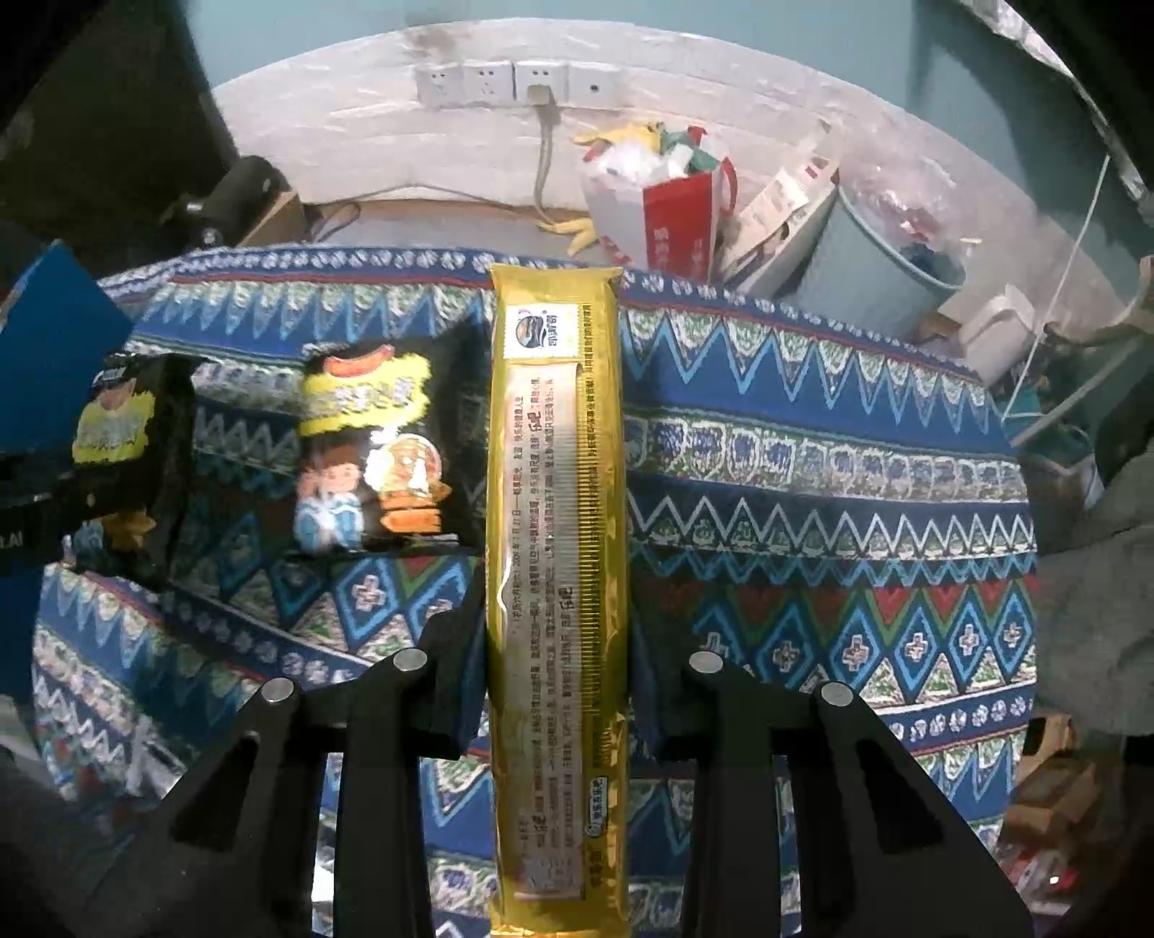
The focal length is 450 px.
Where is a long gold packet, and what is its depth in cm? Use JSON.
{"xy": [556, 506], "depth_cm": 9.8}
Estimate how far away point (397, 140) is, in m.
0.625
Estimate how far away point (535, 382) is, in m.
0.106
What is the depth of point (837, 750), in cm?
4.9
